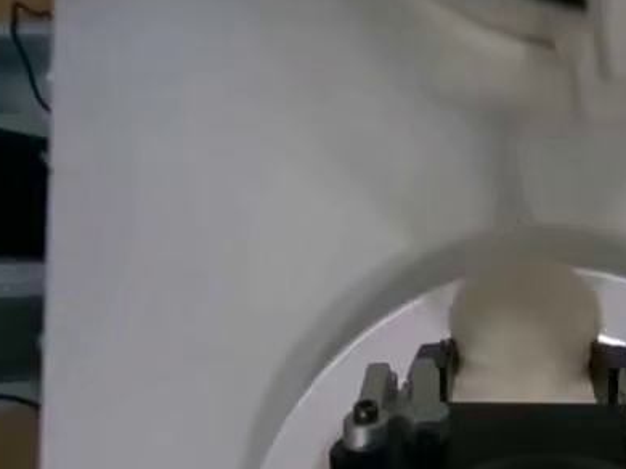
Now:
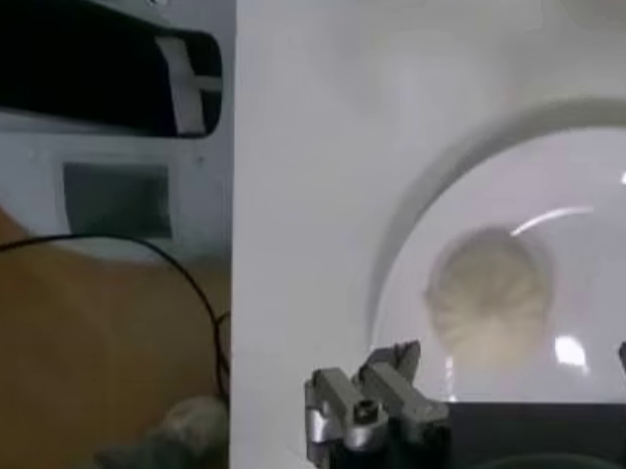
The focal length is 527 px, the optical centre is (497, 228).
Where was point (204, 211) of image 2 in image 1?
hidden
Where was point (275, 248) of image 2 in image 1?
[109, 455]
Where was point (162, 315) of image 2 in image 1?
hidden
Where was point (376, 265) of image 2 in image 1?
[249, 464]
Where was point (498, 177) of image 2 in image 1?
[397, 341]
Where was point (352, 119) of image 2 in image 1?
[211, 276]
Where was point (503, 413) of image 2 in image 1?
on the gripper
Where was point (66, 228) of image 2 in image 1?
out of view
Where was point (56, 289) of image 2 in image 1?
out of view
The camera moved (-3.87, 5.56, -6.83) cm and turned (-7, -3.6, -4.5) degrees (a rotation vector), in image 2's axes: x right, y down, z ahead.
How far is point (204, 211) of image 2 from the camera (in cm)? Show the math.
Match in image 1: hidden, so can't triangulate
Estimated depth: about 85.5 cm
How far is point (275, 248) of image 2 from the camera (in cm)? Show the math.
Match in image 1: (109, 455)
Lens distortion: small
With the camera's turn undone = (109, 455) rotated by (7, 3.6, 4.5) degrees = (159, 348)
Shift in x = 159 - 275 = -116 px
Pixels from centre = 159 - 497 = -338 px
Depth = (focal length * move right - pixels from centre * move ahead) / shift = (527 * (-3.87) - (-338) * (-6.83)) / (-116) = (-2039.49 - 2308.54) / (-116) = -4348.03 / (-116) = 37.5 cm
